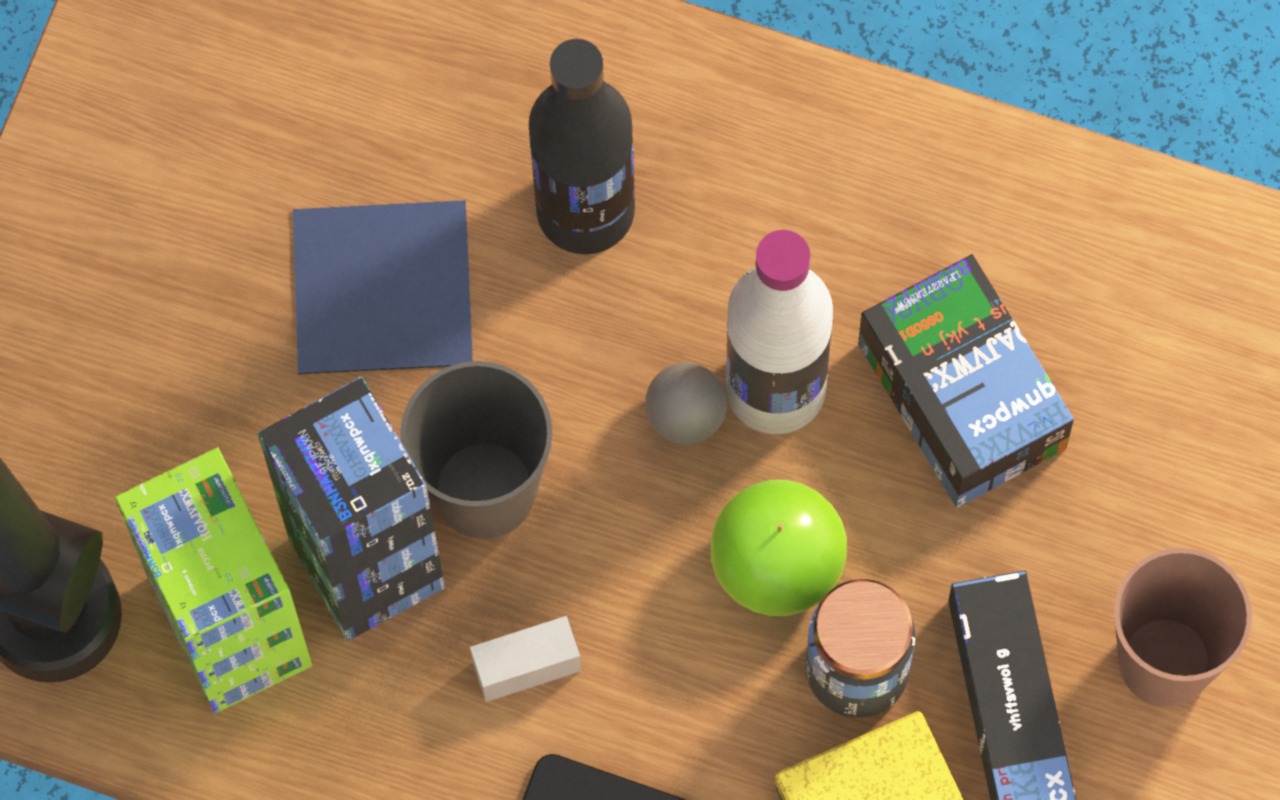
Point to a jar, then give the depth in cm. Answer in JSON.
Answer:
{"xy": [860, 648], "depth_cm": 263.6}

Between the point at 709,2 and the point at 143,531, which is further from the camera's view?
the point at 709,2

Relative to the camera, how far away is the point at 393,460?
2557 mm

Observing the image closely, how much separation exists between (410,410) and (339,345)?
5.52 inches

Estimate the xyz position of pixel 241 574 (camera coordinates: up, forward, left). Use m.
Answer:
(-0.097, 2.582, 0.221)

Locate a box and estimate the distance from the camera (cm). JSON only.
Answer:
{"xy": [964, 380], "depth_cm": 272.5}

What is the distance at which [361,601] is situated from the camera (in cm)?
268.3

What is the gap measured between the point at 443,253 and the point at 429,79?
114 mm

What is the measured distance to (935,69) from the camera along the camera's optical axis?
3.83 meters

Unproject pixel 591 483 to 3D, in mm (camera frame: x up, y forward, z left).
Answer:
(-50, 2770, 29)

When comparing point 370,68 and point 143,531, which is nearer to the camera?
point 143,531

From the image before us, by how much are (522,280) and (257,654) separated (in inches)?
11.87

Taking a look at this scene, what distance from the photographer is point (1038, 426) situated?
2.71 m

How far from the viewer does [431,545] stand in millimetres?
2659

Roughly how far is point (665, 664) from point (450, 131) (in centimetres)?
36.0

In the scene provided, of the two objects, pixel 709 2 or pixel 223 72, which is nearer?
pixel 223 72

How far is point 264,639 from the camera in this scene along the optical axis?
264.2 cm

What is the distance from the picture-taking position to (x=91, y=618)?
271.1cm

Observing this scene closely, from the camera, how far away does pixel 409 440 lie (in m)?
2.68
